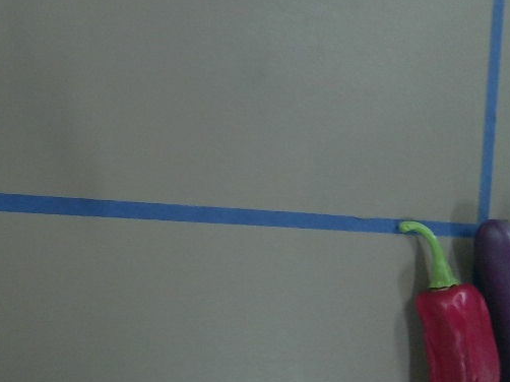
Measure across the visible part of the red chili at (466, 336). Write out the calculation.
Real size ≈ 4.2 cm
Edge pixels: (426, 341), (493, 333)
Size in pixels = √((493 − 426)² + (341 − 333)²) = 67 px
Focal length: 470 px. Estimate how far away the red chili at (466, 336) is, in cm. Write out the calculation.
Distance from the camera = focal length × real size / size in pixels = 470 × 4.2 / 67 = 29.5 cm
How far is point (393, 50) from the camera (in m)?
0.310
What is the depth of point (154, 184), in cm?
27.8
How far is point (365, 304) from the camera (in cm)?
31.5
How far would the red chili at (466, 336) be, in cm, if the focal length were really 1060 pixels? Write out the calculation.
Distance from the camera = focal length × real size / size in pixels = 1060 × 4.2 / 67 = 66.4 cm
